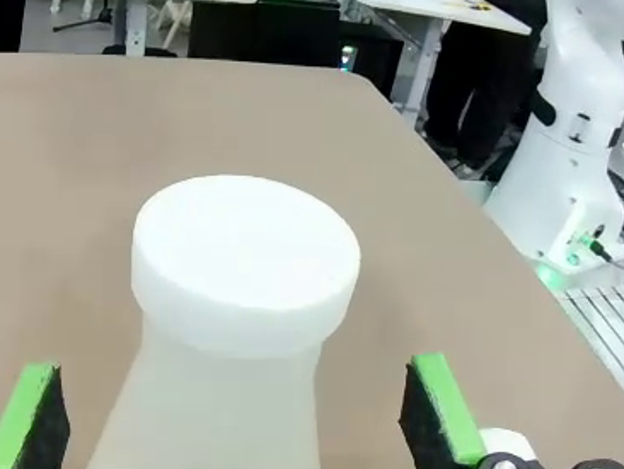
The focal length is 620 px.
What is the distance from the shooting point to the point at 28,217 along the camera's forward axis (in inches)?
15.46

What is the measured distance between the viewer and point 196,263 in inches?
4.72

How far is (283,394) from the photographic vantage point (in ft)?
0.441

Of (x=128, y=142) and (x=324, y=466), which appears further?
(x=128, y=142)

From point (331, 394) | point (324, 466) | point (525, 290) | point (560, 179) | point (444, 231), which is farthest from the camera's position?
point (560, 179)

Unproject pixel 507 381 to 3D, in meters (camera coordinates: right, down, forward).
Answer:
(0.121, 0.090, 0.359)

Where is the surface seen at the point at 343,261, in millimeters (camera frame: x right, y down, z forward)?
(7, 6, 131)

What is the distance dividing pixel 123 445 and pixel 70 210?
29.5cm

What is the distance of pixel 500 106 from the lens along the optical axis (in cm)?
231.1

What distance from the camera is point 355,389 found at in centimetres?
33.0

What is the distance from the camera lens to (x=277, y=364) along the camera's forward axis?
4.96 inches

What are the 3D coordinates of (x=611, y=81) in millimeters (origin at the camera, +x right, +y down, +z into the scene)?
(337, -164, 618)

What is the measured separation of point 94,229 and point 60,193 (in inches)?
2.06

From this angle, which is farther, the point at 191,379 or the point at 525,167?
the point at 525,167

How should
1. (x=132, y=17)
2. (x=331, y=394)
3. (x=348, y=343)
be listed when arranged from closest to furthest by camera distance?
(x=331, y=394)
(x=348, y=343)
(x=132, y=17)

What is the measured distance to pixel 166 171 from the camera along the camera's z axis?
47.8 cm

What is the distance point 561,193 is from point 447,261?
0.300 meters

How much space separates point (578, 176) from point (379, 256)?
352 millimetres

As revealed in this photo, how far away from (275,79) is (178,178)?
0.270 meters

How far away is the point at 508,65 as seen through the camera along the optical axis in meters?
2.175

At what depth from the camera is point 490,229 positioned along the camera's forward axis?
1.663 feet

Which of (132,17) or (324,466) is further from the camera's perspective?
(132,17)

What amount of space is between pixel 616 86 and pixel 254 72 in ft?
1.368
